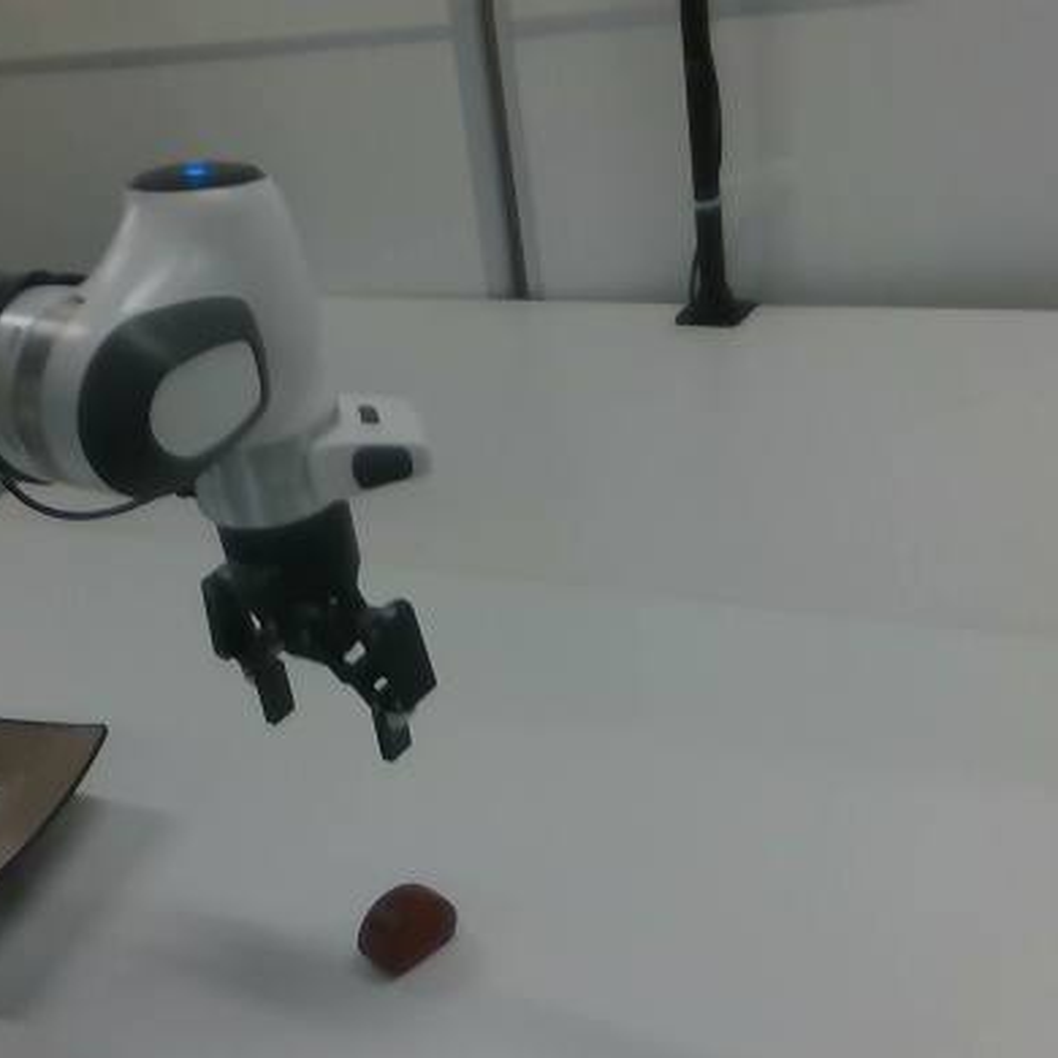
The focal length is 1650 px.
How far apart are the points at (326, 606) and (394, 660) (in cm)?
4.9
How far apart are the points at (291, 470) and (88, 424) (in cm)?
13.7
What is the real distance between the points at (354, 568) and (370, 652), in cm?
5.3
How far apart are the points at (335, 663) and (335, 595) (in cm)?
4.4
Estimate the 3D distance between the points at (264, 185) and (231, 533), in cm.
18.8
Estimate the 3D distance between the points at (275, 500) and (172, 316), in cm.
13.0
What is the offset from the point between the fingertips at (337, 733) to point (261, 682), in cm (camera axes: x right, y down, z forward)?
-4.6, -3.1, 0.2
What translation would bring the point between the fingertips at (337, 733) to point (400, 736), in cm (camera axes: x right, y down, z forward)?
3.7, -0.1, -4.7
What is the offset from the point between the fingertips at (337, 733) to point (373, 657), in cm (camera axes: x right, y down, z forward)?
2.1, -4.6, -5.7
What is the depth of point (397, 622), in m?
0.90
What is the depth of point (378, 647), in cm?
90.3
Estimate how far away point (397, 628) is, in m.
0.90
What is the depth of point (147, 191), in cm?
78.5
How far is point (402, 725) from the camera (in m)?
0.95
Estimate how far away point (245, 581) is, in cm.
90.2
